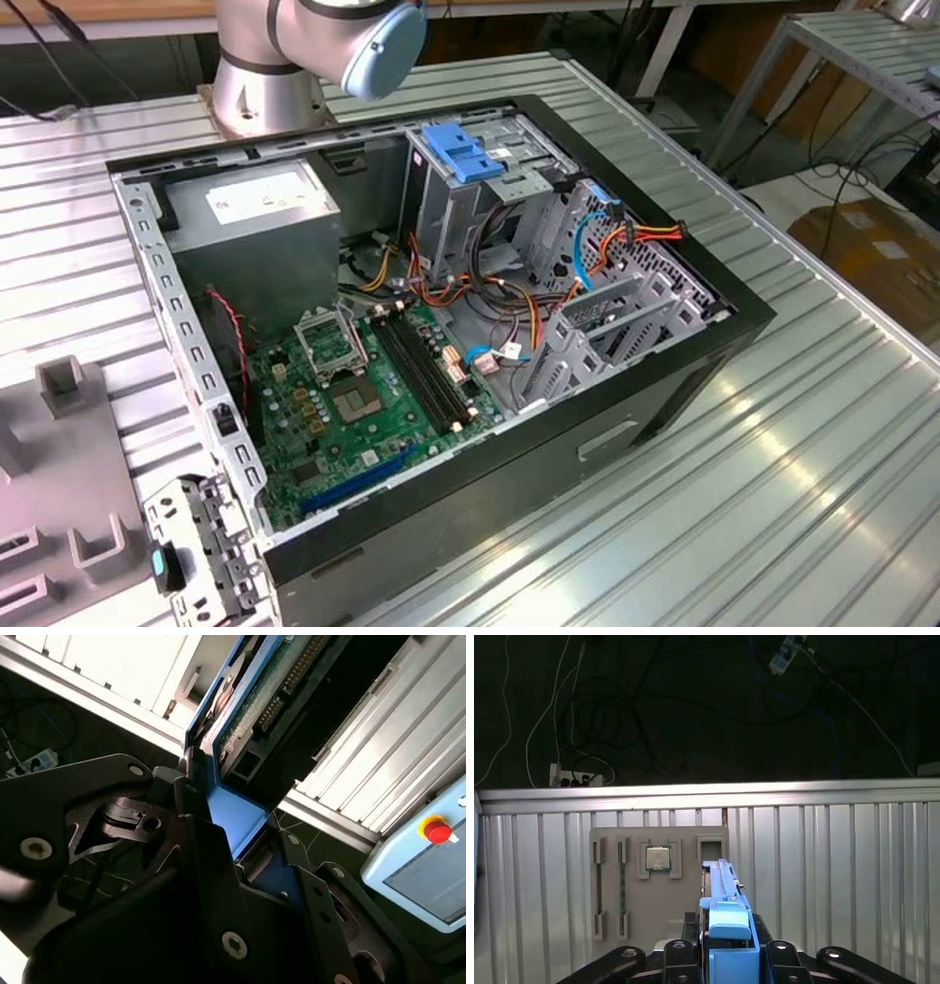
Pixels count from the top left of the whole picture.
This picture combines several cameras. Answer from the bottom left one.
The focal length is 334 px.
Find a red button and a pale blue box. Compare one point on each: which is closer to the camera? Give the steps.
Red button: at (437, 829), depth ~ 42.9 cm
Pale blue box: at (424, 878), depth ~ 49.4 cm
Compare the depths: 42.9 < 49.4
Closer to the camera: red button
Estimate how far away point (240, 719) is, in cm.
14.4
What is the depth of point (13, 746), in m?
1.328
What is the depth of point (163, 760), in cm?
134.4
